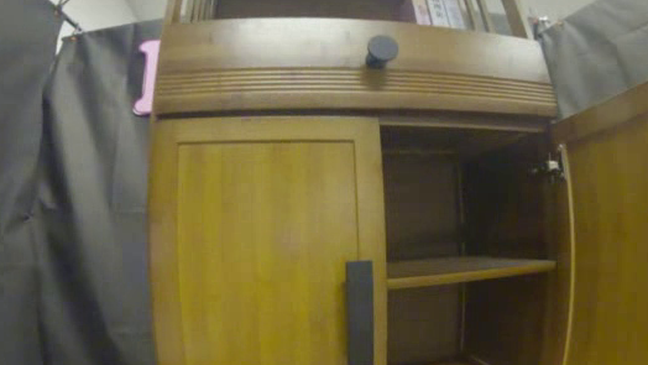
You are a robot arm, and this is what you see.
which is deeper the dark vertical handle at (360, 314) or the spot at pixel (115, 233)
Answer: The spot at pixel (115, 233)
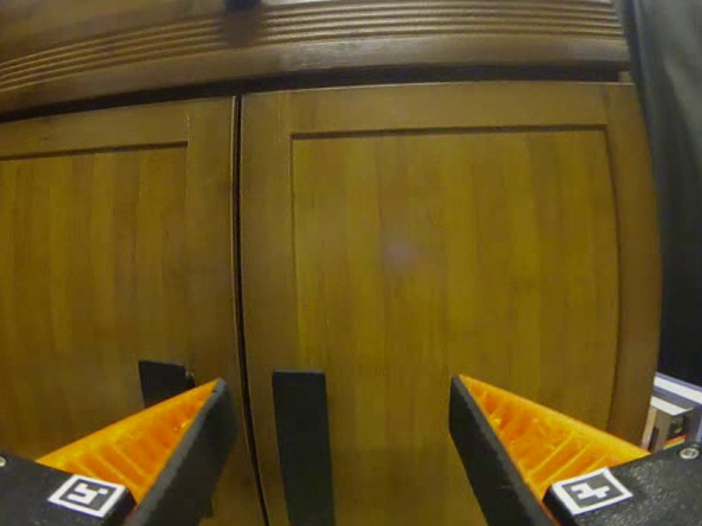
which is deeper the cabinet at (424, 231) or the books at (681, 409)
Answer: The books
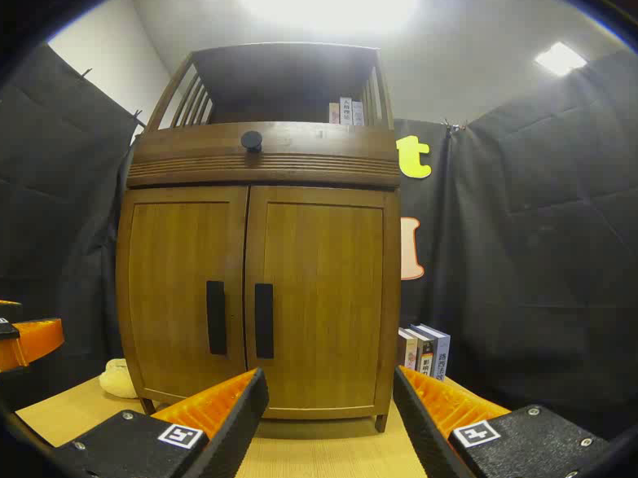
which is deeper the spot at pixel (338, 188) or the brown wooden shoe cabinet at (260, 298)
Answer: The spot at pixel (338, 188)
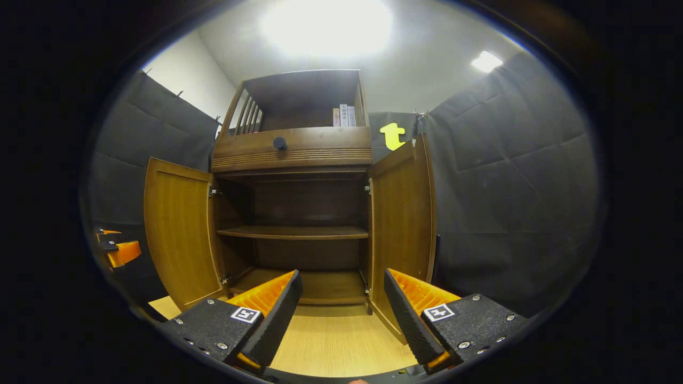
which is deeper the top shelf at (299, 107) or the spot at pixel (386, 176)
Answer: The top shelf at (299, 107)
